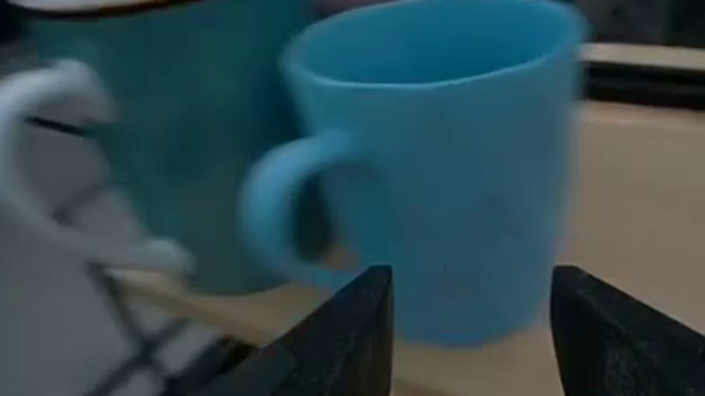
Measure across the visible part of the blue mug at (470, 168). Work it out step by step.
Physical size ≈ 8.0 cm
Endpoints: (300, 140), (567, 184)
Size in pixels = sqrt((567 - 300)^2 + (184 - 140)^2) = 271 px
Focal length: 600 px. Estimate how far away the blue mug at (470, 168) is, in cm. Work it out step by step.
Depth = focal length * physical size / size in pixels = 600 * 8.0 / 271 = 17.7 cm
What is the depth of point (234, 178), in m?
0.207
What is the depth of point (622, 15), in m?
3.112
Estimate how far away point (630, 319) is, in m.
0.083
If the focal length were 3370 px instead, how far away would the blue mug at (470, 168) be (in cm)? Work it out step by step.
Depth = focal length * physical size / size in pixels = 3370 * 8.0 / 271 = 99.5 cm
